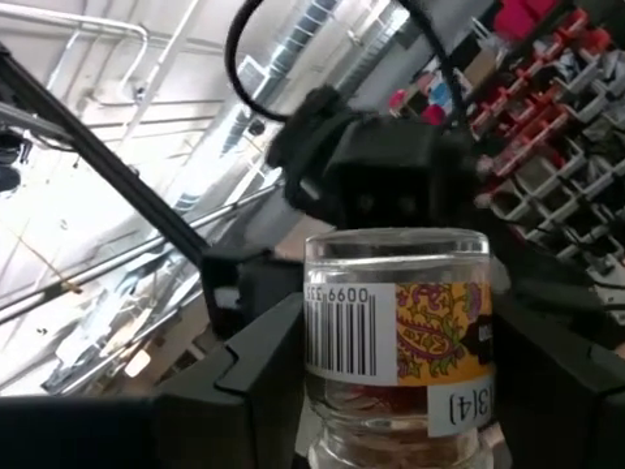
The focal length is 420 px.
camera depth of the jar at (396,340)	8 centimetres
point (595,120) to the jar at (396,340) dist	222 centimetres
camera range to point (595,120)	181 centimetres
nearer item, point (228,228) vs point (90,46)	Point (90,46)
